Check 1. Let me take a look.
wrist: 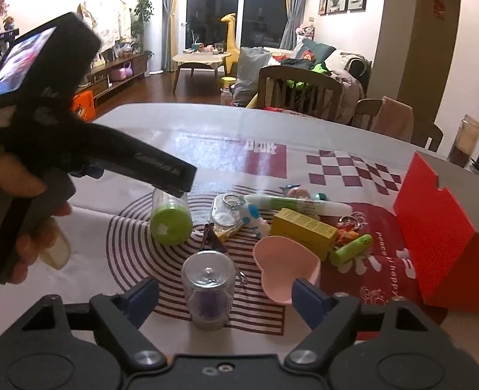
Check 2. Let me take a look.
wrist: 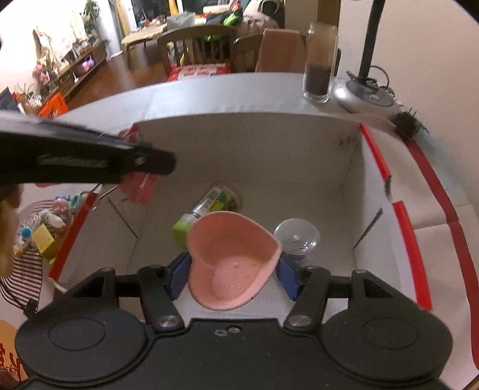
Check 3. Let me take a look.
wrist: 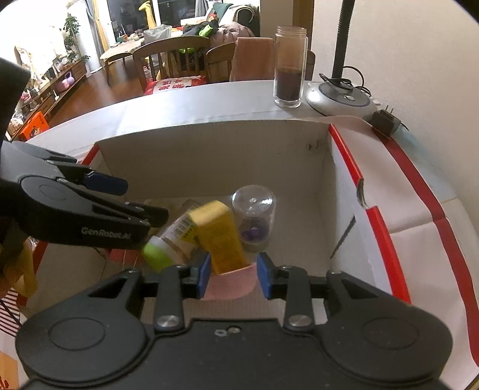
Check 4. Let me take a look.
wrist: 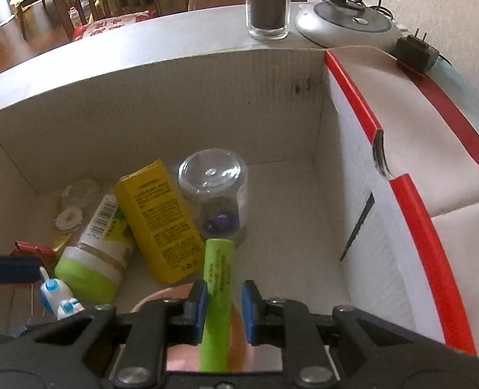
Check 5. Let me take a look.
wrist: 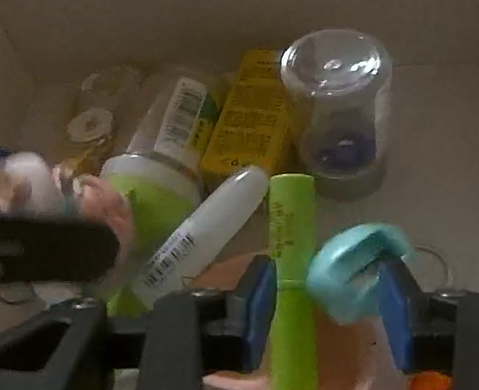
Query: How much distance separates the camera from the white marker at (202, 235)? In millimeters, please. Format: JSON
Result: {"value_mm": 201}
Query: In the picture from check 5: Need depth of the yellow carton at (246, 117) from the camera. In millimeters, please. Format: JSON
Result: {"value_mm": 234}
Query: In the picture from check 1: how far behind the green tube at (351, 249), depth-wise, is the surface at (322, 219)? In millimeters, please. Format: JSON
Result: {"value_mm": 66}
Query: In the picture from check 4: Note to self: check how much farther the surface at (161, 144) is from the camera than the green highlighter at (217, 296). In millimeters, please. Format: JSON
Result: {"value_mm": 104}
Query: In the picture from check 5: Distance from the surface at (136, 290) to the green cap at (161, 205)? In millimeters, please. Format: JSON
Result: {"value_mm": 36}
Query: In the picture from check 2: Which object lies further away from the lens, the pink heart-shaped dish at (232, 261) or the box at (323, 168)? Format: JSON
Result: {"value": "box"}
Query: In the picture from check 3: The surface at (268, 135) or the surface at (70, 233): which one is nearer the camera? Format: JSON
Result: {"value": "surface at (70, 233)"}
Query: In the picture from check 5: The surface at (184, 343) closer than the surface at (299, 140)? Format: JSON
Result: {"value": true}
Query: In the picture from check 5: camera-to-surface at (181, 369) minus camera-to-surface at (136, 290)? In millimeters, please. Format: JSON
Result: {"value_mm": -126}
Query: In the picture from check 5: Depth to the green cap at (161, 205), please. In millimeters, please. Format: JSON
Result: {"value_mm": 217}
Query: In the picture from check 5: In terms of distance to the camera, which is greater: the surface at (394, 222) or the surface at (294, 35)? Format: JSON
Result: {"value": "surface at (294, 35)"}
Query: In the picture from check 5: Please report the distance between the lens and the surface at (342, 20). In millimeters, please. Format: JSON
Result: {"value_mm": 250}
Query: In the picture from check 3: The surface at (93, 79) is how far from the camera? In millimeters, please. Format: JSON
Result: {"value_mm": 2989}
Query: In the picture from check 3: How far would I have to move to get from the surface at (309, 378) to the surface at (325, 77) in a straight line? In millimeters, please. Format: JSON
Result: {"value_mm": 584}
